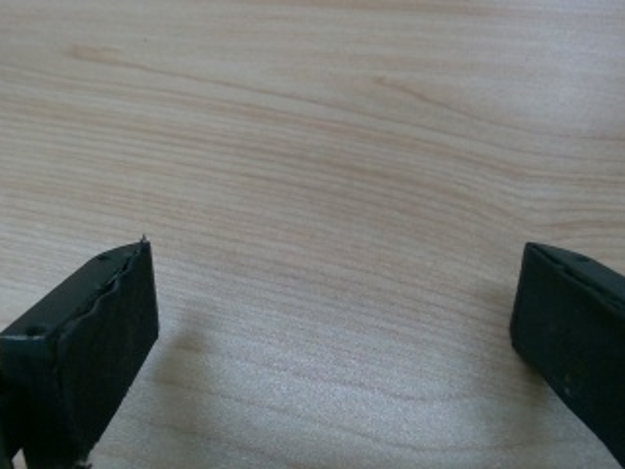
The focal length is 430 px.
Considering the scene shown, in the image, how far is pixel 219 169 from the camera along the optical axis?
0.423 ft

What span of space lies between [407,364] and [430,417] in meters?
0.012

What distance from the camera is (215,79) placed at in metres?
0.148

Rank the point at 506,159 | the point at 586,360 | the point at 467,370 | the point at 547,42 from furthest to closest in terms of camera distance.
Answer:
1. the point at 547,42
2. the point at 506,159
3. the point at 467,370
4. the point at 586,360

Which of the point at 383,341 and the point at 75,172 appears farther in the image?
the point at 75,172

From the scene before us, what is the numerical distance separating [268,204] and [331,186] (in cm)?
1.9

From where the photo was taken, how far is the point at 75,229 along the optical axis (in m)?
0.121

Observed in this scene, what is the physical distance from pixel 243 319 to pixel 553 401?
0.241 feet

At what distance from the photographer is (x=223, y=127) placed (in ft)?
0.449

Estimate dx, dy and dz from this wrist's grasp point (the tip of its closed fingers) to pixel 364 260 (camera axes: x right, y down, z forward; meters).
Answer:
(0.009, 0.001, 0.000)

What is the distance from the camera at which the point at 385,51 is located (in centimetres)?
15.1

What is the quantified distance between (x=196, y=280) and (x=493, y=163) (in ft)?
0.300

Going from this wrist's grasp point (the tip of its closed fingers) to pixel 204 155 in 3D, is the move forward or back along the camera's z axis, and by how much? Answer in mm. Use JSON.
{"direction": "forward", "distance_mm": 19}

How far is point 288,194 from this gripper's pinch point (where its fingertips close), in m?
0.024

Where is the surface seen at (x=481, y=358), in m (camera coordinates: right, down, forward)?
(0.039, 0.029, 0.100)

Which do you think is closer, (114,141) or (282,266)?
(282,266)

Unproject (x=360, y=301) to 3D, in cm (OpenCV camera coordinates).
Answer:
(1.2, 1.7, 10.8)

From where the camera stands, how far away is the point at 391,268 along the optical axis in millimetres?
112

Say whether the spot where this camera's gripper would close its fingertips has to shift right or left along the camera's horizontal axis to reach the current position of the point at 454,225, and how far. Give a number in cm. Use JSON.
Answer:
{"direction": "right", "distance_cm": 3.4}

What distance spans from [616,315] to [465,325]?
4.2 centimetres

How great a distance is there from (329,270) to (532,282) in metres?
0.048

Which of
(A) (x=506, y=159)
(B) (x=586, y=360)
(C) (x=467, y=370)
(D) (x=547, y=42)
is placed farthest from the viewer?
(D) (x=547, y=42)

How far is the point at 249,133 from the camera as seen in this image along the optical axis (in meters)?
0.135

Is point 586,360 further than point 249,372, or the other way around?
point 249,372

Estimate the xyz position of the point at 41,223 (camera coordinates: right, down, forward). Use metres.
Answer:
(-0.080, -0.003, 0.122)

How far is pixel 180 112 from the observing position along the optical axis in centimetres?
14.1

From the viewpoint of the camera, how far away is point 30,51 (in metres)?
0.159
